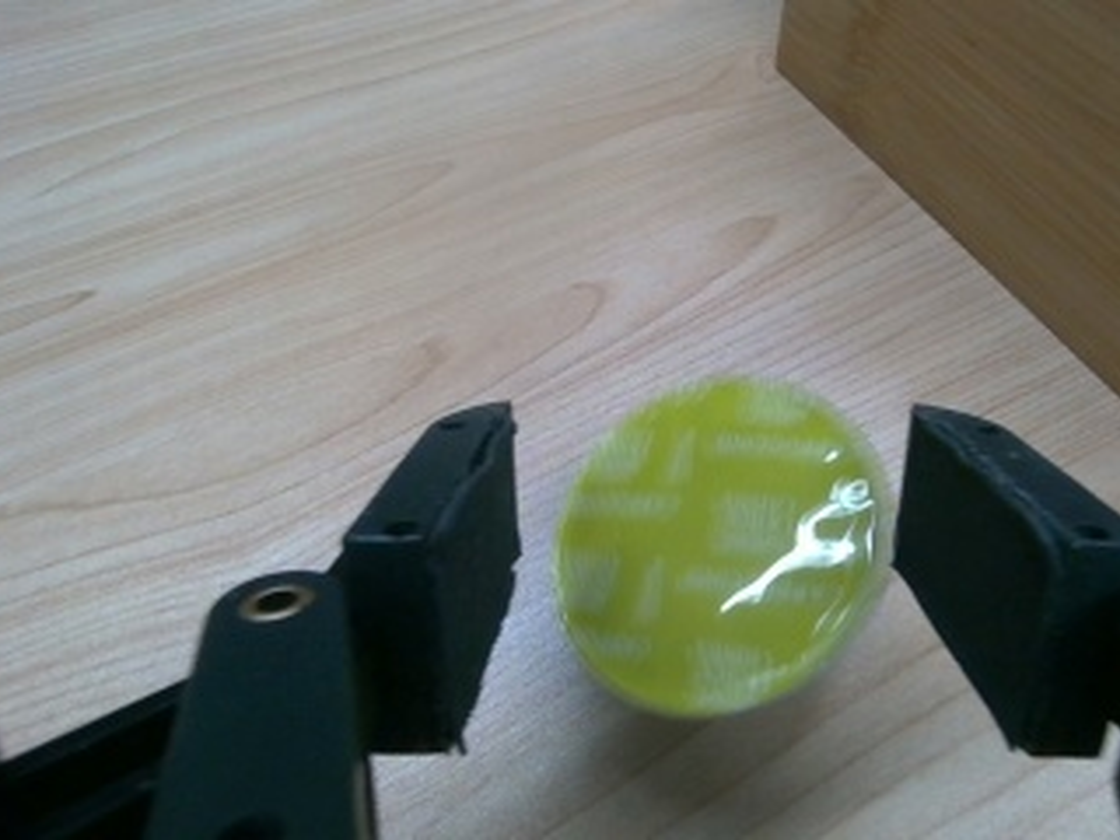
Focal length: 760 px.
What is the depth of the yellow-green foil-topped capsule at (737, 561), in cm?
10.5
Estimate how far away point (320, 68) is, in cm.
24.3
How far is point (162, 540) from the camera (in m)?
0.157
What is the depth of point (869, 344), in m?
0.180
